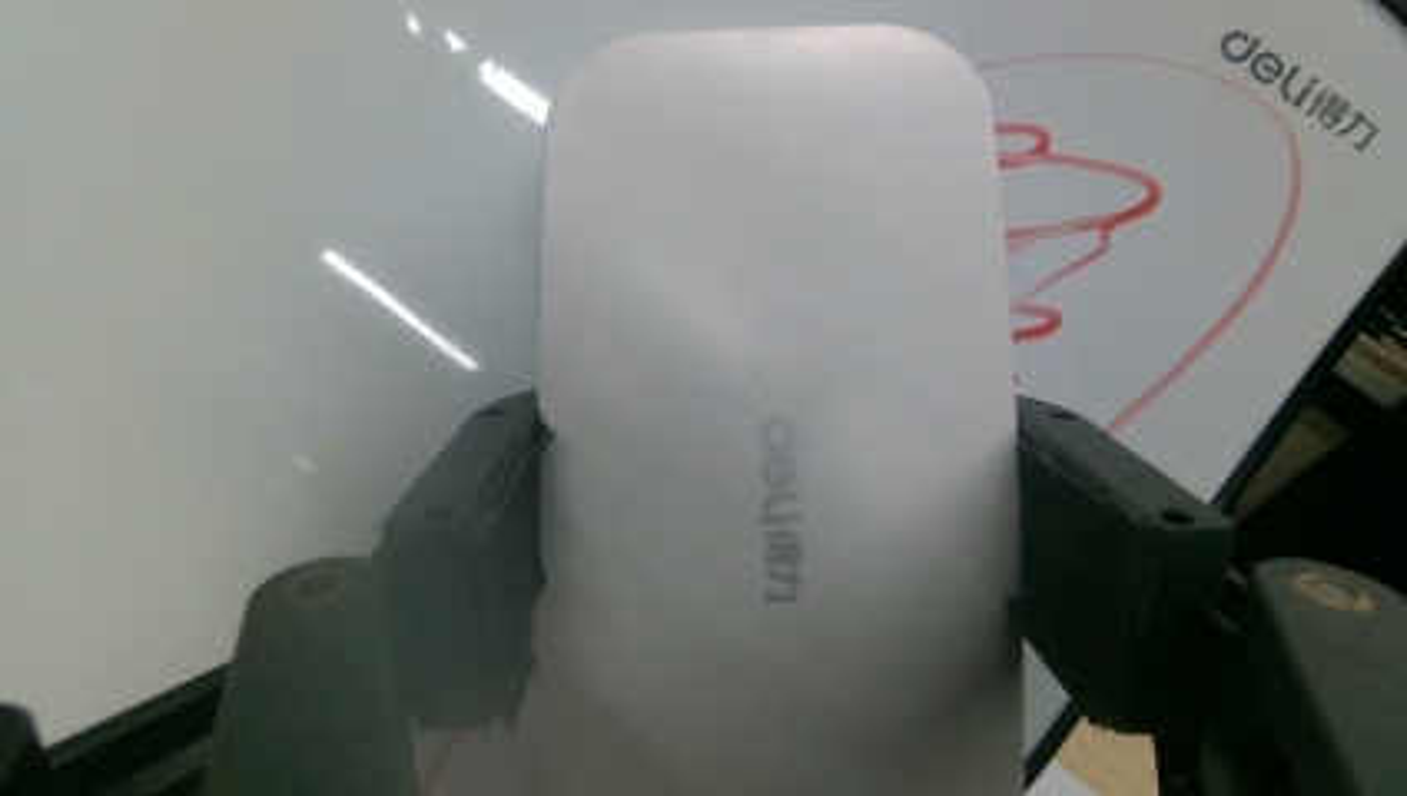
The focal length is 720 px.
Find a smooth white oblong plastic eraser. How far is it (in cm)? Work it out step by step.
Location: (778, 651)
Opposite edges: (545, 411), (1013, 411)
Size in pixels = 1013 − 545 = 468 px
Real size ≈ 5.7 cm
Depth = focal length × real size ÷ size in pixels = 720 × 5.7 ÷ 468 = 8.8 cm
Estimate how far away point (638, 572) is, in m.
0.087
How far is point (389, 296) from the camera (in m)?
0.135
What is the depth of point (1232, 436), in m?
0.122
